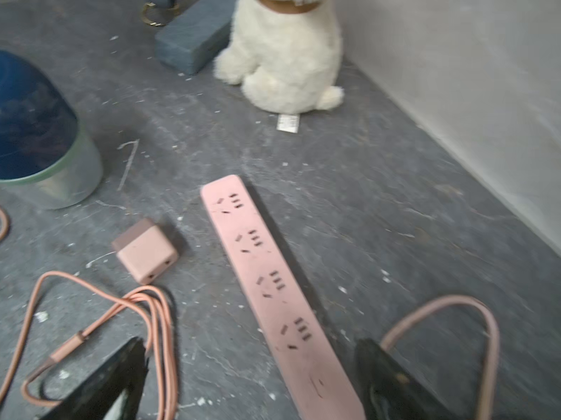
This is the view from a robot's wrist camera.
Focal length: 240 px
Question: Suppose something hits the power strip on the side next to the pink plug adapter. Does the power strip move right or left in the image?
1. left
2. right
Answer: 2.

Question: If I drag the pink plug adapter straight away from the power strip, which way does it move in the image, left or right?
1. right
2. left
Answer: 2.

